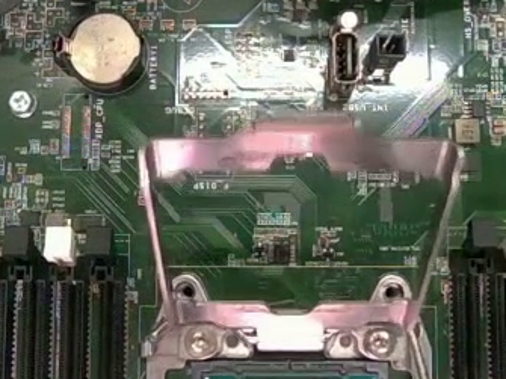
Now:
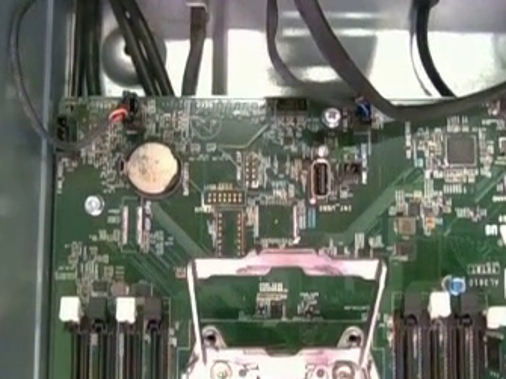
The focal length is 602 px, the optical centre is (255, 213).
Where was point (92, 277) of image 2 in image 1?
[19, 205]
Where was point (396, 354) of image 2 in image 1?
[454, 313]
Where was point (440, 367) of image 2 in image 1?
out of view
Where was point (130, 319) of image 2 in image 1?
[66, 258]
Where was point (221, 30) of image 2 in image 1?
out of view
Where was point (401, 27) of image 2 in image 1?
out of view
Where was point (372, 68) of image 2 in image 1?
out of view
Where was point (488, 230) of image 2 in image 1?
out of view
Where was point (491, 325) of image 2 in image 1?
out of view
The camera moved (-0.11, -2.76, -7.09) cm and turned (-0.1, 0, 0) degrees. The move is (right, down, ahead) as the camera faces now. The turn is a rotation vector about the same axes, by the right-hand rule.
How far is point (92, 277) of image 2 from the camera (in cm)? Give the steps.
In image 1: (19, 205)
Lens distortion: small
Without the rotation = (19, 205) rotated by (0.1, 0, 0) degrees = (19, 204)
Shift in x = 19 − 92 = -73 px
Pixels from centre = 19 − 255 = -236 px
Depth = (focal length × move right − pixels from centre × move ahead) / shift = (602 × (-0.11) − (-236) × (-7.09)) / (-73) = (-66.22 − 1673.24) / (-73) = -1739.46 / (-73) = 23.8 cm
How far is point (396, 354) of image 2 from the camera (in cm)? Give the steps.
In image 1: (454, 313)
Lens distortion: small
Without the rotation = (454, 313) rotated by (0.1, 0, 0) degrees = (454, 312)
Shift in x = 454 − 396 = 58 px
Pixels from centre = 454 − 255 = 199 px
Depth = (focal length × move right − pixels from centre × move ahead) / shift = (602 × (-0.11) − 199 × (-7.09)) / 58 = (-66.22 − (-1410.91)) / 58 = 1344.69 / 58 = 23.2 cm
